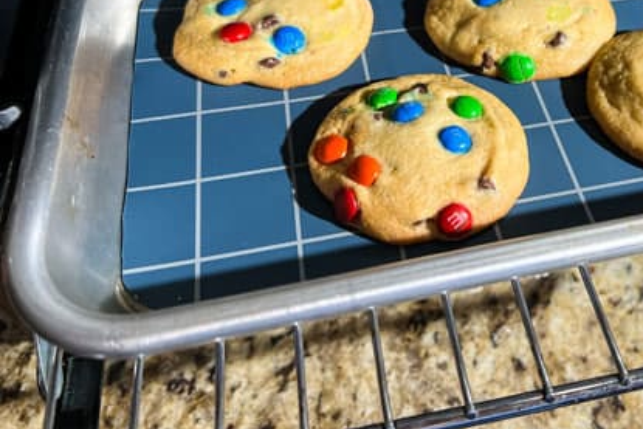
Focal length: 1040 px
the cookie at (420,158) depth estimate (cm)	38.7
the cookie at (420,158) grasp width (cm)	8.2
